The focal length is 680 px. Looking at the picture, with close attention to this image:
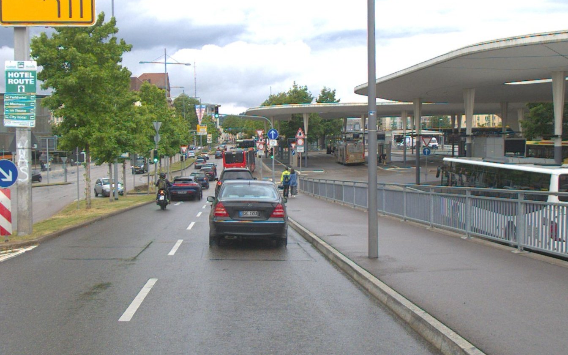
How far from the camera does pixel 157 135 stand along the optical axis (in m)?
45.9

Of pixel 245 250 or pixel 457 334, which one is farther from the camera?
pixel 245 250

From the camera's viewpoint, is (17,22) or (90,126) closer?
(17,22)

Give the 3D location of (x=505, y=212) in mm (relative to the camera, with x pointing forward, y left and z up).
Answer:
(12494, -3977, -606)

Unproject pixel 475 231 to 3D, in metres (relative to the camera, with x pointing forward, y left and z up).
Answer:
(14.04, -3.87, -1.05)

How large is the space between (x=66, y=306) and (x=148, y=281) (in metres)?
1.96

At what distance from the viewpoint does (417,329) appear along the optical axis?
23.1 ft

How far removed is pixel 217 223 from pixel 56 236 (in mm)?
4504

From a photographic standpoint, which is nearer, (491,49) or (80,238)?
(80,238)

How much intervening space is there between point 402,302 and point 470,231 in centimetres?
678

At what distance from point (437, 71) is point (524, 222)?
82.0ft

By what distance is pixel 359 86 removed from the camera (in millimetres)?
52581

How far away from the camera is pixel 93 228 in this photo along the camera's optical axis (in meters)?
18.9

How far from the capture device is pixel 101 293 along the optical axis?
886 centimetres

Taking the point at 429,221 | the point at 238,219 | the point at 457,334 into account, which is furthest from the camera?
the point at 429,221

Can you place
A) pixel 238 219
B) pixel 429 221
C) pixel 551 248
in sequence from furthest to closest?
pixel 429 221 → pixel 238 219 → pixel 551 248

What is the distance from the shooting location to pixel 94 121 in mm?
26294

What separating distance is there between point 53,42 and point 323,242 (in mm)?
17009

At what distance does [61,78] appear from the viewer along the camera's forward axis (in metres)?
25.7

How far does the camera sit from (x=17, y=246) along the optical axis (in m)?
14.1

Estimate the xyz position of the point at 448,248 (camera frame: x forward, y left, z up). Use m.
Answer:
(12.14, -2.88, -1.19)

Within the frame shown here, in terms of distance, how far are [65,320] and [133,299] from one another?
1279 millimetres

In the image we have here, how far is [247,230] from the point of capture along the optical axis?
44.6 feet
